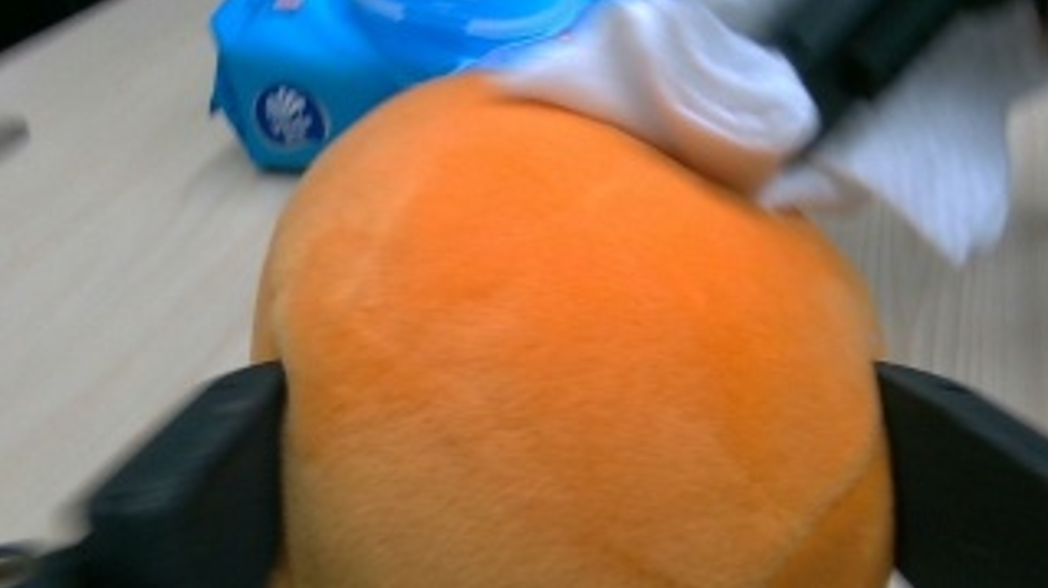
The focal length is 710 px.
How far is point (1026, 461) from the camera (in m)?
0.07
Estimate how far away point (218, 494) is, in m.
0.07
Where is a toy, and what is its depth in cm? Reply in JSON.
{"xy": [556, 451], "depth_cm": 7.2}
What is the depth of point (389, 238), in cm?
8.1
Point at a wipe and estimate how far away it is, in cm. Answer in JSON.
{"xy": [671, 83], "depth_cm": 9.6}
